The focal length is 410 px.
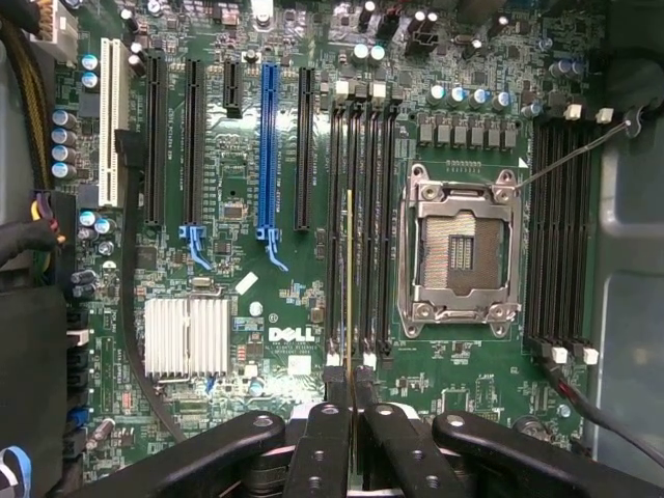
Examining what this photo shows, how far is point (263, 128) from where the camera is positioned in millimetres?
223

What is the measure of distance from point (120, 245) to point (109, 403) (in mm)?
91

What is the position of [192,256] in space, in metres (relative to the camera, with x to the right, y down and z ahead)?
(-0.078, 0.001, 0.230)

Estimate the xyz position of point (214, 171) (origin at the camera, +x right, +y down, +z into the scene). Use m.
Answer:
(-0.066, -0.046, 0.230)

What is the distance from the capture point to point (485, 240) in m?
0.246

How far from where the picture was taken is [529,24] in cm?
24.8

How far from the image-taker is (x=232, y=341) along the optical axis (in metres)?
0.235

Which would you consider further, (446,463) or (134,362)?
(134,362)

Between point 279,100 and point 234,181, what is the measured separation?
0.053 meters

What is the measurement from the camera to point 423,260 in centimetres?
24.2

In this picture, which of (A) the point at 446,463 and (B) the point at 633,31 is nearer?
(A) the point at 446,463

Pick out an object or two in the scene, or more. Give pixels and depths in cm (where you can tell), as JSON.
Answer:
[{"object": "empty silver processor socket", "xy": [461, 250], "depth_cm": 24.5}, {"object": "ram", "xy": [350, 301]}, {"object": "finned silver heatsink", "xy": [186, 337], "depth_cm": 22.3}, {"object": "green motherboard", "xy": [311, 311], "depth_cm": 23.9}]

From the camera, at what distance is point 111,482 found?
7.4 centimetres

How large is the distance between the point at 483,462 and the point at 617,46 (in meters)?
0.271

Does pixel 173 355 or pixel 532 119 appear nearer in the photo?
pixel 173 355

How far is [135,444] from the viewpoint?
23.1 centimetres

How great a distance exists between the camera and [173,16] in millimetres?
224

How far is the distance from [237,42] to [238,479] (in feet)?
0.722
